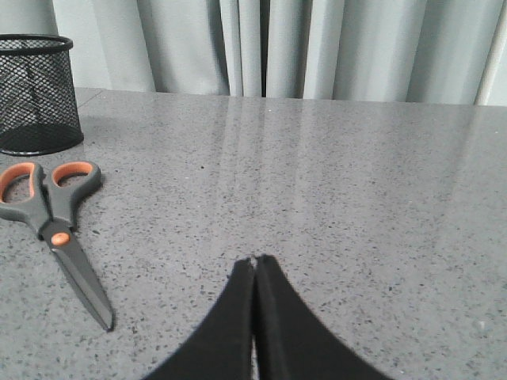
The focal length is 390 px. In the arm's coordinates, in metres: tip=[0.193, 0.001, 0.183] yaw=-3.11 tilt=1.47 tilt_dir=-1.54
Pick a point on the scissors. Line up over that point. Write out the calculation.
Scissors: at (50, 217)
Going straight down, the gripper lands: below the image
Error right in the image ≈ -0.138 m
Error up in the image ≈ 0.136 m
Image right, in the arm's axes = (cos(yaw), sin(yaw)) = (cos(-3.11), sin(-3.11)) = (-1.000, -0.032)
Image up, in the arm's axes = (-sin(yaw), cos(yaw)) = (0.032, -1.000)
Move = error right × image right + error up × image up = -0.138 × (-1.000, -0.032) + 0.136 × (0.032, -1.000) = (0.142, -0.132) m
Target = tip + move = (0.193, 0.001) + (0.142, -0.132) = (0.335, -0.131) m
Distance to move = √(0.142² + (-0.132)²) = 0.194 m
Lined up to begin with (within 0.02 m)? 0.194 ≥ 0.02, so no
